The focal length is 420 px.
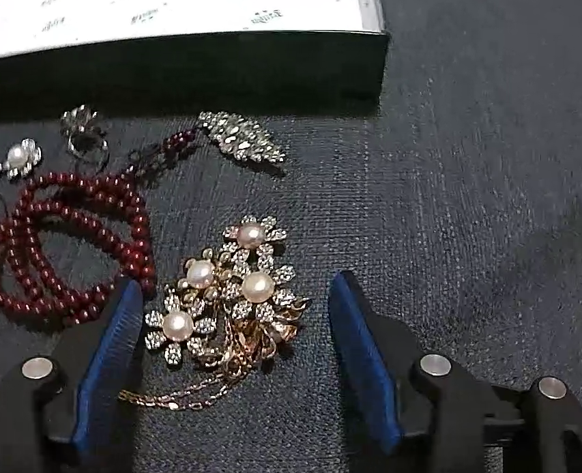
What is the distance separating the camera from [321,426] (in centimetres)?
11.1

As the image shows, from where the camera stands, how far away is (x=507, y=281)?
130 millimetres

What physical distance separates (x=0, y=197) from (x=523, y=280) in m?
0.214

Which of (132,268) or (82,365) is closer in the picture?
(82,365)

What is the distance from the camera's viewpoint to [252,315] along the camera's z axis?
0.406 ft

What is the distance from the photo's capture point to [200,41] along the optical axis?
14.7cm

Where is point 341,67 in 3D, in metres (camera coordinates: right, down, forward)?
(0.022, -0.067, 0.157)

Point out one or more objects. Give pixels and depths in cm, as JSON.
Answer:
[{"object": "red beads", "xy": [67, 250], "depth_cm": 14.1}, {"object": "pearl brooch", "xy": [231, 304], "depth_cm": 12.7}]

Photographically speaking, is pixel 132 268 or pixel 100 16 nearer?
pixel 132 268

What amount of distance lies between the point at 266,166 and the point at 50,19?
21.1 centimetres

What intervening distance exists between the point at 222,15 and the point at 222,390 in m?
0.196

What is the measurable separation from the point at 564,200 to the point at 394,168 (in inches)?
2.96

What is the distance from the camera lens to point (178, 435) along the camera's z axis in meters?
0.110

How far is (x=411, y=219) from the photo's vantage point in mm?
144

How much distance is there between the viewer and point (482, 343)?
0.396 feet

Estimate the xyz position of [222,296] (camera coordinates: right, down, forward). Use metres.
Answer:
(-0.021, 0.019, 0.128)

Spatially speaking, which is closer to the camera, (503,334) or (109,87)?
(503,334)

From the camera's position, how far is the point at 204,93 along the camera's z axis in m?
0.172
